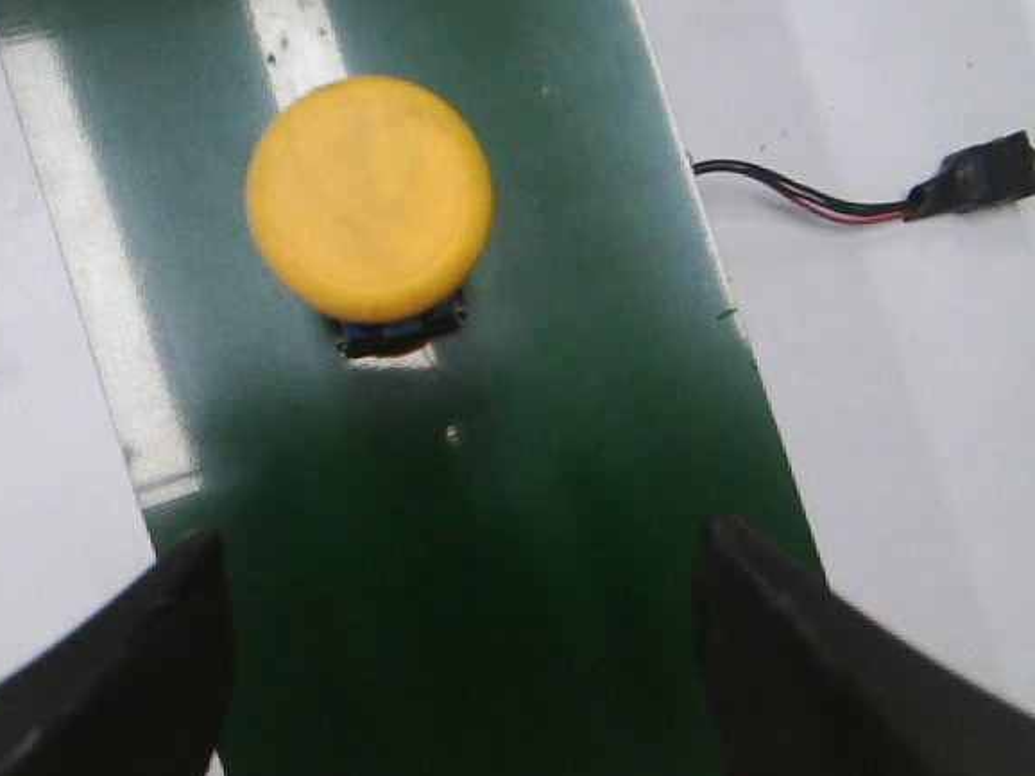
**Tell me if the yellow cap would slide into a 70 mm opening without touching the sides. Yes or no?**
Yes.

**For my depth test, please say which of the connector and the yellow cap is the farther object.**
The connector.

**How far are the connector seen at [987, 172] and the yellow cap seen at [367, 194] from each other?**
Approximately 229 mm.

